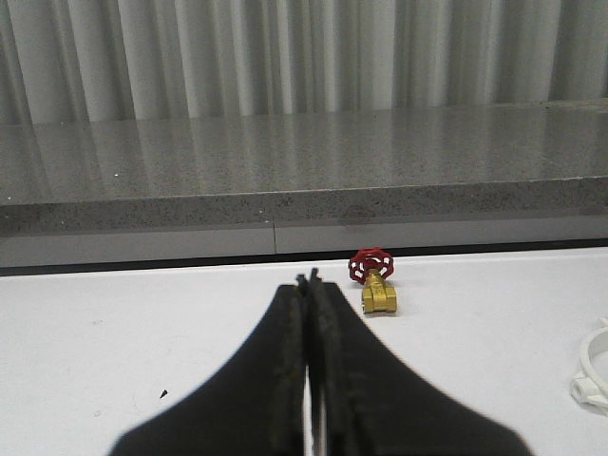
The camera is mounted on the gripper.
Farther one, point (516, 77) or point (58, 272)? Of point (516, 77) and point (58, 272), the more remote from the camera is point (516, 77).
How far apart are point (550, 410) and point (224, 189) in real space, point to point? Measured point to point, point (550, 410) and point (224, 189) are 16 in apart.
Identify whichever of point (79, 187) and point (560, 364) lies farther from the camera. For point (79, 187) versus point (560, 364), the deeper object is point (79, 187).
